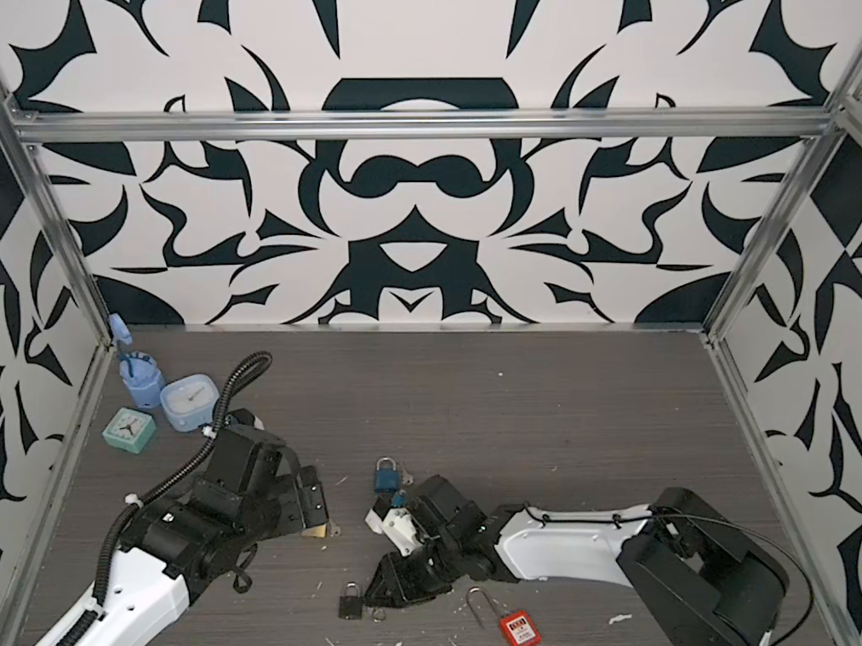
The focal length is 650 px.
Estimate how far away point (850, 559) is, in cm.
93.9
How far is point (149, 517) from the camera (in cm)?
54.7
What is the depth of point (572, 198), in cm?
108.4
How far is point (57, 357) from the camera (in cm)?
112.5
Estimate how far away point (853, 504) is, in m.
0.93
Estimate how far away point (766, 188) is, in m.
1.06
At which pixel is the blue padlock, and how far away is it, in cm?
(385, 481), 101.7 cm
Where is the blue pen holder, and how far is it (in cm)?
(143, 377), 106.1 cm
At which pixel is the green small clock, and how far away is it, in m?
(128, 429), 1.057 m
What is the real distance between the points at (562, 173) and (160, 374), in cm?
74.7
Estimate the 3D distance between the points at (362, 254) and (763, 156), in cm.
66.5
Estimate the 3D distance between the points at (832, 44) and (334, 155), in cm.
71.4
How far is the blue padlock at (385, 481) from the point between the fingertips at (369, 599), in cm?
19.5
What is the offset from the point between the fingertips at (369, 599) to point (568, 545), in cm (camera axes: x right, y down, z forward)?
19.1, -14.1, -29.1
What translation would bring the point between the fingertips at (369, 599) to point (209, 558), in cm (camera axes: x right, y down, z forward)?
-12.7, -14.5, -35.3
